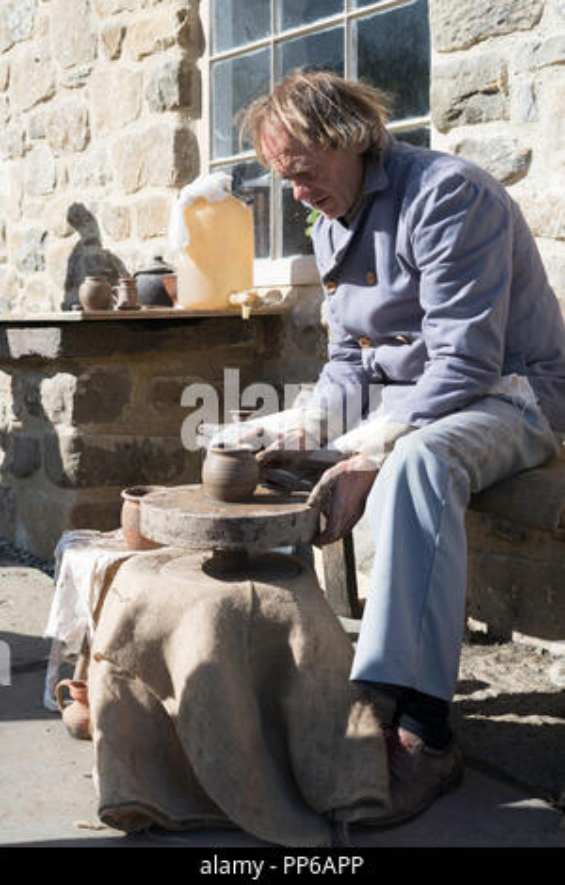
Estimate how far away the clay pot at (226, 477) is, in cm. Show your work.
Opposite edges: (201, 474), (259, 474)
Physical size ≈ 13.0 cm
Apparent size = 259 - 201 = 58 px
Focal length ≈ 1060 px
Distance = focal length · physical size / apparent size = 1060 · 13.0 / 58 = 237.6 cm
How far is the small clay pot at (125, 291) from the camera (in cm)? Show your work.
Opposite edges: (127, 277), (127, 311)
Physical size ≈ 13.0 cm
Apparent size = 311 - 277 = 34 px
Distance = focal length · physical size / apparent size = 1060 · 13.0 / 34 = 405.3 cm
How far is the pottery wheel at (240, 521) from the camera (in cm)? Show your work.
Opposite edges: (139, 514), (318, 521)
Physical size ≈ 38.0 cm
Apparent size = √((318 - 139)² + (521 - 514)²) = 179 px
Distance = focal length · physical size / apparent size = 1060 · 38.0 / 179 = 225.0 cm
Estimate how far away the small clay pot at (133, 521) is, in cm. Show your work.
Opposite edges: (140, 485), (140, 550)
Physical size ≈ 16.3 cm
Apparent size = 550 - 485 = 65 px
Distance = focal length · physical size / apparent size = 1060 · 16.3 / 65 = 265.8 cm
